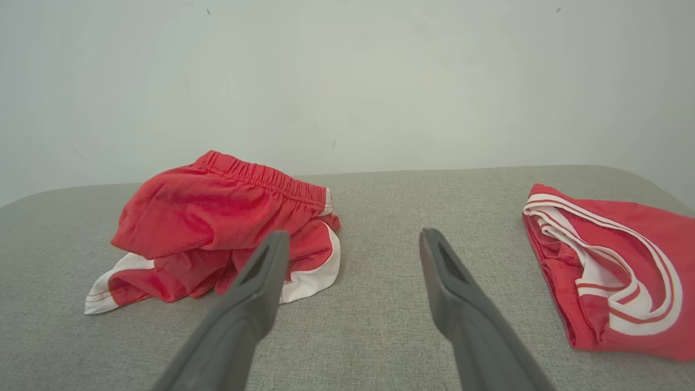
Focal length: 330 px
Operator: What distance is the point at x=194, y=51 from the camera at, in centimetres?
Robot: about 62.5 cm
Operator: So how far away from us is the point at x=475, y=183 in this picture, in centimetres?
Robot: about 42.3 cm
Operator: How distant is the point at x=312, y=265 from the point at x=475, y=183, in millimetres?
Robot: about 267 mm
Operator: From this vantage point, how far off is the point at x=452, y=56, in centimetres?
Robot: about 56.2 cm
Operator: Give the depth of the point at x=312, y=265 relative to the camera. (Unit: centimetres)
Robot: about 25.7 cm
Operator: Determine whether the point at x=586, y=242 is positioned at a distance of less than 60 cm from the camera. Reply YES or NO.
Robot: YES
